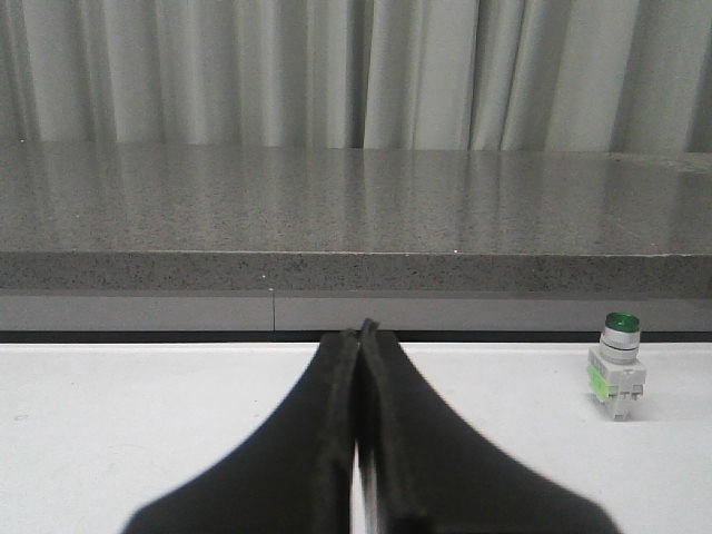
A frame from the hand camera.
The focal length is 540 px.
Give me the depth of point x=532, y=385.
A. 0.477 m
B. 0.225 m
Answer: A.
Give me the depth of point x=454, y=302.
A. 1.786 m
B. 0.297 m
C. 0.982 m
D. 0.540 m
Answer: D.
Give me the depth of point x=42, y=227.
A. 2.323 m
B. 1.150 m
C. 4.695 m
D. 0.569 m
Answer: D.
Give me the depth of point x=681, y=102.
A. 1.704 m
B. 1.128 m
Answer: B.
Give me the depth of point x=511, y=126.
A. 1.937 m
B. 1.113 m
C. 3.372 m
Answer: B.
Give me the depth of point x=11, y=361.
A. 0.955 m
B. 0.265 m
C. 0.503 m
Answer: C.
